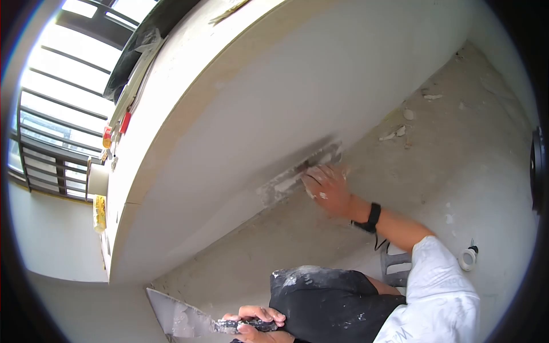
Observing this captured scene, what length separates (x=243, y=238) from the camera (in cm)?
72.5

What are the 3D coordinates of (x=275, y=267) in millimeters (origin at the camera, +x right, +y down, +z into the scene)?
(-2, 403, 652)

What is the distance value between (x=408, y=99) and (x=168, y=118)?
0.710 m

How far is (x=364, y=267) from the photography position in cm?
48.8

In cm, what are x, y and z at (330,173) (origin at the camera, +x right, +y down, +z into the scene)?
(11.2, 0.7, 35.0)

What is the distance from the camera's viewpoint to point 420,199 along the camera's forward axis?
430mm

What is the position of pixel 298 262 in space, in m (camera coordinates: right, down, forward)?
(0.085, 0.355, 0.608)

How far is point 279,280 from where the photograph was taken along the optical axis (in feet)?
0.898

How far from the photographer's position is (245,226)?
0.735 m

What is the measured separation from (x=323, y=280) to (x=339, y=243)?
1.135 feet

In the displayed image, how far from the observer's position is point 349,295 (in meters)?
0.212

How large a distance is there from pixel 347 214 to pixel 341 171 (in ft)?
0.322

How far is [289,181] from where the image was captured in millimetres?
396

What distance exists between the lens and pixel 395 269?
37.9 centimetres

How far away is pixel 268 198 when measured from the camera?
396 mm

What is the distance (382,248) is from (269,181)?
1.404 ft
